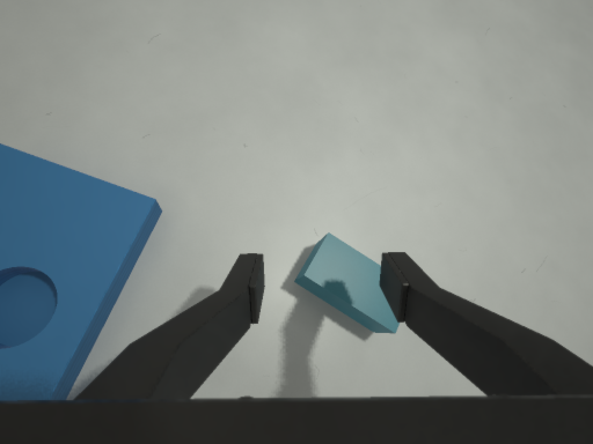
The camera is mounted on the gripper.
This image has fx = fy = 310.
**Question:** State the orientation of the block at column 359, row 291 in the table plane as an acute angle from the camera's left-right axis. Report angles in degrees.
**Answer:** 30

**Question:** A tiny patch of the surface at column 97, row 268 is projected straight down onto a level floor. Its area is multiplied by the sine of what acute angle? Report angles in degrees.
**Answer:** 90

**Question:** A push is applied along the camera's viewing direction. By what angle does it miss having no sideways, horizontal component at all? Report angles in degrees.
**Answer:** 22

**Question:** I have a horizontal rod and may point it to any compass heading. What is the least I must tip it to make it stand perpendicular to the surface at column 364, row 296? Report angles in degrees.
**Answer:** 90

